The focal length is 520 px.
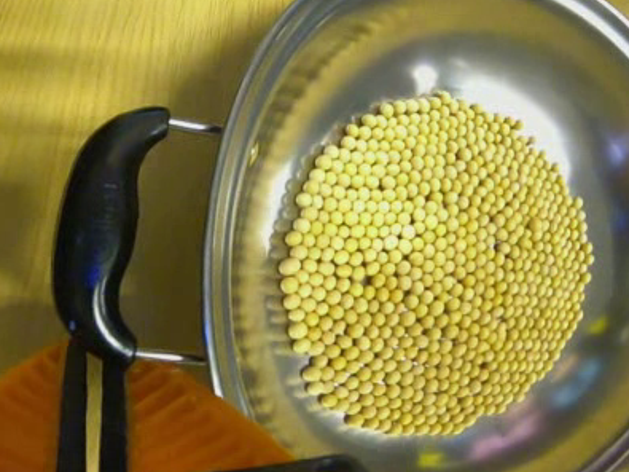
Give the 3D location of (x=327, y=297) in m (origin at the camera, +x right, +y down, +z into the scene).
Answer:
(0.007, 0.029, 0.216)

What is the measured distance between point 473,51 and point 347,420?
20.4cm

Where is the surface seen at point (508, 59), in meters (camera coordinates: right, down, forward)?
(0.115, -0.096, 0.257)

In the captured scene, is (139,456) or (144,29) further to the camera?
(144,29)

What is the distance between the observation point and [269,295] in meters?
0.207

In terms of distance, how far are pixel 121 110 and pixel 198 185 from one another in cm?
5.0

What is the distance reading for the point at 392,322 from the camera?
0.225 metres

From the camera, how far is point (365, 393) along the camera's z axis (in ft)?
0.703

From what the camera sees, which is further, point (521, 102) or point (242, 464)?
point (521, 102)

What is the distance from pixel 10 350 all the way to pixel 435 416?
0.184m

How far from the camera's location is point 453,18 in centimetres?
22.7

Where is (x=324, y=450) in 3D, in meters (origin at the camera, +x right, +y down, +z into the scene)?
(0.014, 0.101, 0.199)

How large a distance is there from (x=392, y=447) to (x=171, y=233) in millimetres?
149

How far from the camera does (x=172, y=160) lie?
207 millimetres

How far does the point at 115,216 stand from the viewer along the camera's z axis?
4.95 inches

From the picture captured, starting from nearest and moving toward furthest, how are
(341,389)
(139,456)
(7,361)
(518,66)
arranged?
(139,456) → (7,361) → (341,389) → (518,66)

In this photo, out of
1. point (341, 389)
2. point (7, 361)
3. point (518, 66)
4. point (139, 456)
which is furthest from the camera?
point (518, 66)

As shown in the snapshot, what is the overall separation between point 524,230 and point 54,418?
23.5 cm

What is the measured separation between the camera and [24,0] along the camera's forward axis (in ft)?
0.640

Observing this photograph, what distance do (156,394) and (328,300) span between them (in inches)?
4.20

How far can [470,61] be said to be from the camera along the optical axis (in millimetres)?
253

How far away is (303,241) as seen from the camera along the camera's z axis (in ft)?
0.710

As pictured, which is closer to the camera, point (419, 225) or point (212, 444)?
point (212, 444)
